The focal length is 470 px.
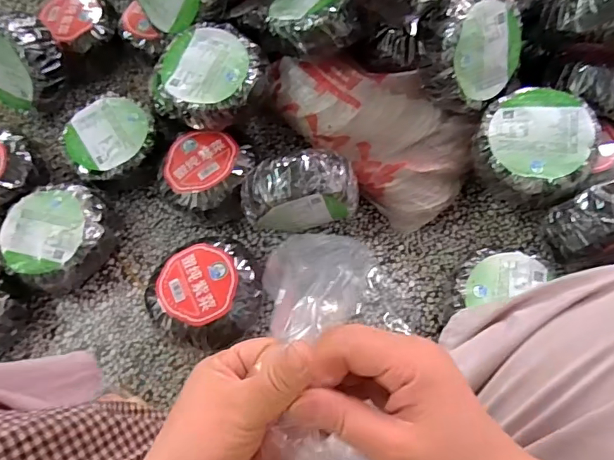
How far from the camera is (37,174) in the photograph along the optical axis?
87.7cm

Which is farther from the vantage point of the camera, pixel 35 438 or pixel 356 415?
pixel 35 438

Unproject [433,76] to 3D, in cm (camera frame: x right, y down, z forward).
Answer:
(20.5, -24.9, 77.0)

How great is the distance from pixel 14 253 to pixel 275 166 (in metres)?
0.466

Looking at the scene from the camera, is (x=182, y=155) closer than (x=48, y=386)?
No

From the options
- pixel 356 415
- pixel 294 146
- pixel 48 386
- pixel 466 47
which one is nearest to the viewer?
pixel 356 415

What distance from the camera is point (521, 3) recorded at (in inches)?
32.62

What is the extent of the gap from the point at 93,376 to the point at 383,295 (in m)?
0.468

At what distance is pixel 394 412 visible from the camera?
25.5 centimetres

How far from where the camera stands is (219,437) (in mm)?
245

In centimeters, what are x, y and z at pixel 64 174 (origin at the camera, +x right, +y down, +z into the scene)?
(-48.2, -11.2, 94.5)

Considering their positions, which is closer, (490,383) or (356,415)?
(356,415)

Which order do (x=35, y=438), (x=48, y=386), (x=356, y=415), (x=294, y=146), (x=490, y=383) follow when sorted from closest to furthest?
(x=356, y=415) → (x=35, y=438) → (x=490, y=383) → (x=48, y=386) → (x=294, y=146)

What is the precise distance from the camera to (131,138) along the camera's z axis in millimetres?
861

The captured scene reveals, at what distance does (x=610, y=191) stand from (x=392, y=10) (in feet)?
1.377

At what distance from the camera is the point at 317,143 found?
0.856m

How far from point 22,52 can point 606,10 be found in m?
0.981

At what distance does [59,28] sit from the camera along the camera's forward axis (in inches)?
37.72

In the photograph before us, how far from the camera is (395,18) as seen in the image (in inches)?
28.89

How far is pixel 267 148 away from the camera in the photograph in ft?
3.103

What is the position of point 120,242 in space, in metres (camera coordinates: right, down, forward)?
(-0.347, 0.023, 0.883)

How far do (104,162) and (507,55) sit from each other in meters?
0.720

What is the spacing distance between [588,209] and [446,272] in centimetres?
24.4
